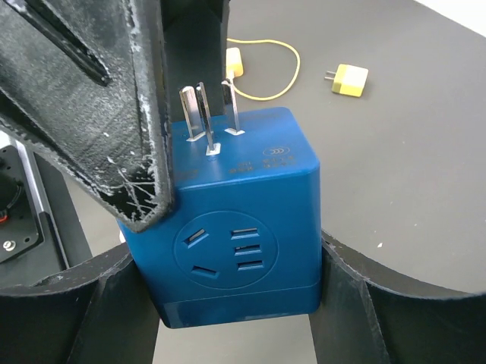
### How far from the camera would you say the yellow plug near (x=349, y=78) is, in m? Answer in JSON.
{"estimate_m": 0.446}

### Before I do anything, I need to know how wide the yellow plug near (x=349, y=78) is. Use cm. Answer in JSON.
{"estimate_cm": 4.6}

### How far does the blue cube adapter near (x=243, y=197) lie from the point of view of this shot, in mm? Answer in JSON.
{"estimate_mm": 79}

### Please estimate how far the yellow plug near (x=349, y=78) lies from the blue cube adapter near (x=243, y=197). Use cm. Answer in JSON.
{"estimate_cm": 43.3}

